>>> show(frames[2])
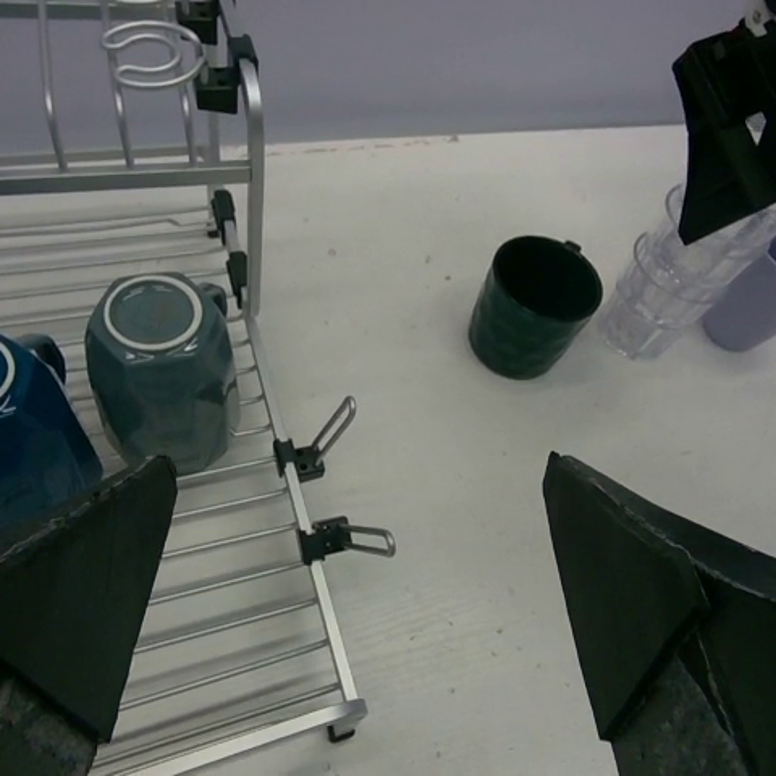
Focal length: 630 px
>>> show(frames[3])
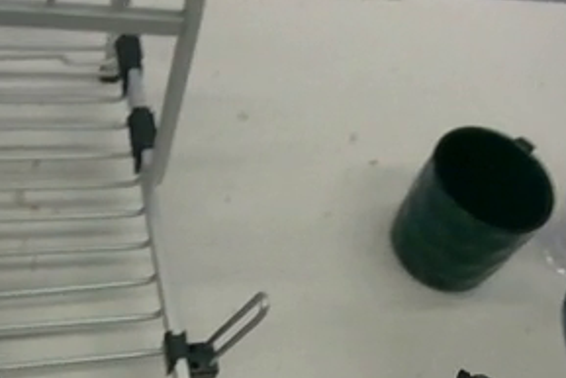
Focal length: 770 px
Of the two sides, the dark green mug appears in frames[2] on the right.
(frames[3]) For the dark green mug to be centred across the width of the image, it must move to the left.
